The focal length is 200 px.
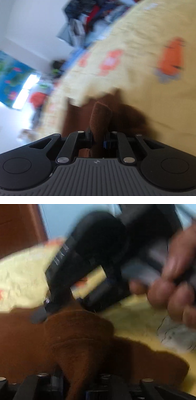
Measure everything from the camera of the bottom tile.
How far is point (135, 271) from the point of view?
0.477ft

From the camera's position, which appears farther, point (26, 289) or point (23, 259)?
point (23, 259)

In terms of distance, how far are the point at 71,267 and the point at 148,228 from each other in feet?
0.218

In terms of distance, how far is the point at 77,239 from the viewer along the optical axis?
5.33 inches

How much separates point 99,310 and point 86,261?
2.72 inches

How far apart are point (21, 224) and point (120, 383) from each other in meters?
2.727

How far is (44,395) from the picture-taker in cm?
8.7

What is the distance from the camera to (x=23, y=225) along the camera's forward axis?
2392 mm

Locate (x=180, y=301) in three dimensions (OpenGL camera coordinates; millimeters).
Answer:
(50, 1, -113)

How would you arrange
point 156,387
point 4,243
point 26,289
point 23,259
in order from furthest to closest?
1. point 4,243
2. point 23,259
3. point 26,289
4. point 156,387

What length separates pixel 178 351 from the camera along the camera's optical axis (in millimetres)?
164

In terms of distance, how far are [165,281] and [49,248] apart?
0.584m

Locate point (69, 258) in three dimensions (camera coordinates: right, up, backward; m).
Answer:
(-0.021, 0.033, -0.147)

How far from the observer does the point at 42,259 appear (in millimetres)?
530

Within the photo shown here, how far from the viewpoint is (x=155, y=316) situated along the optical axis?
215mm

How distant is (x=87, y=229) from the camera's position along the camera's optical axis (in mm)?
129

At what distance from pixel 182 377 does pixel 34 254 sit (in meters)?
0.595

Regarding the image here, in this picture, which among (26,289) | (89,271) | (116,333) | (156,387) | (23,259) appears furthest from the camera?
(23,259)

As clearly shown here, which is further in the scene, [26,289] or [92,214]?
[26,289]

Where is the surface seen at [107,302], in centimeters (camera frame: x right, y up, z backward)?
(0.9, 0.0, -20.1)

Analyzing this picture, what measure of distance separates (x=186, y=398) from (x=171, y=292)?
6.5 centimetres

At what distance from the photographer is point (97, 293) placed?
0.654 feet

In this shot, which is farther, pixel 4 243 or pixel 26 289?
pixel 4 243
